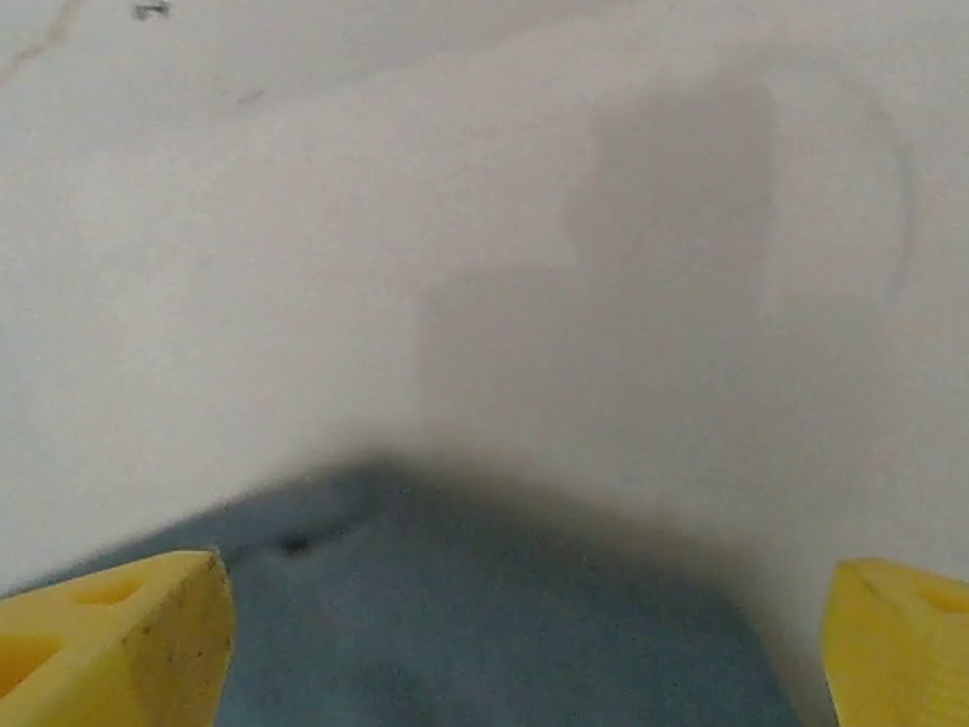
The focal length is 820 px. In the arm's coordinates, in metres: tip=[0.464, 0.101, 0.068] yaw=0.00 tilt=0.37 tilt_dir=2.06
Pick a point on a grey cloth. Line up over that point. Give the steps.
Grey cloth: at (439, 651)
Where the gripper would land: (575, 459)
Gap right in the picture ≈ -0.024 m
Gap up in the picture ≈ -0.037 m
Picture right, in the arm's axes = (cos(yaw), sin(yaw)) = (cos(0.00), sin(0.00)) = (1.000, 0.000)
Picture up, in the arm's axes = (-sin(yaw), cos(yaw)) = (0.000, 1.000)
Move = gap right × picture right + gap up × picture up = -0.024 × (1.000, 0.000) + (-0.037) × (0.000, 1.000) = (-0.024, -0.037) m
Target = tip + move = (0.464, 0.101) + (-0.024, -0.037) = (0.440, 0.064) m
Distance to move = √((-0.024)² + (-0.037)²) = 0.044 m
Lined up before moving (within 0.02 m)? 0.044 ≥ 0.02, so no
